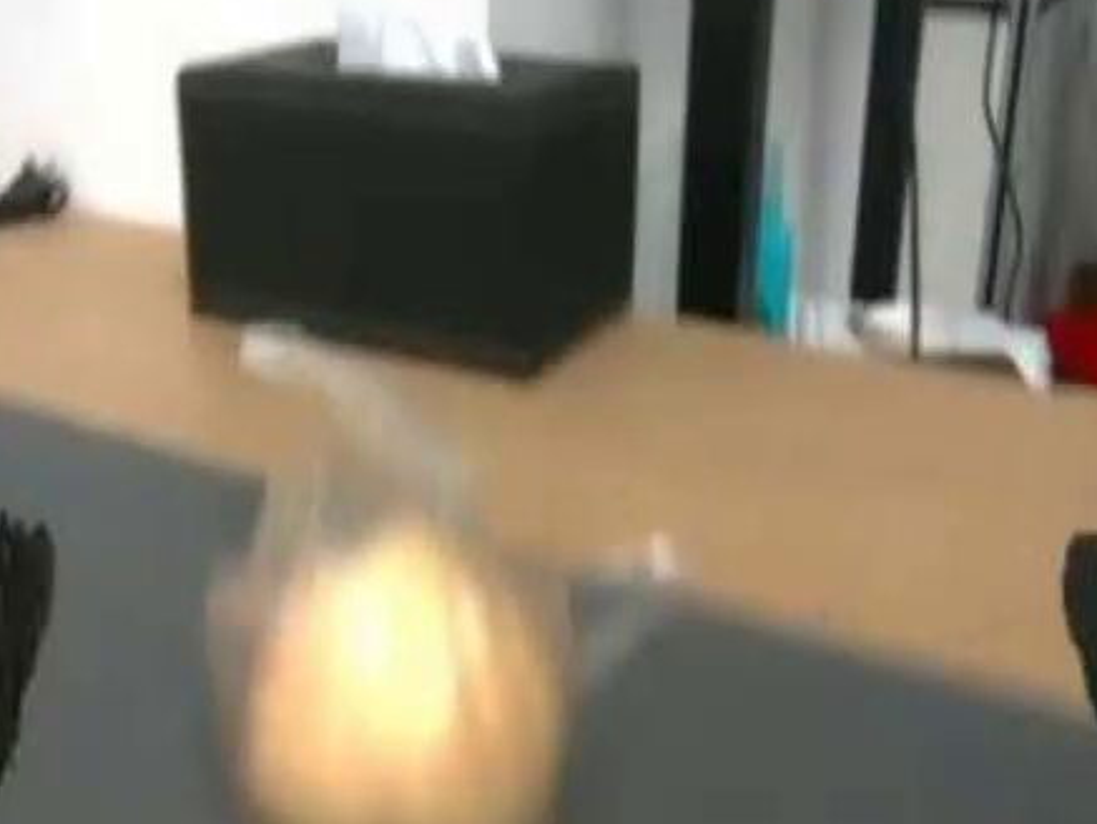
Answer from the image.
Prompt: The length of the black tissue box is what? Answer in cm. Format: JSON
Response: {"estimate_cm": 22.9}

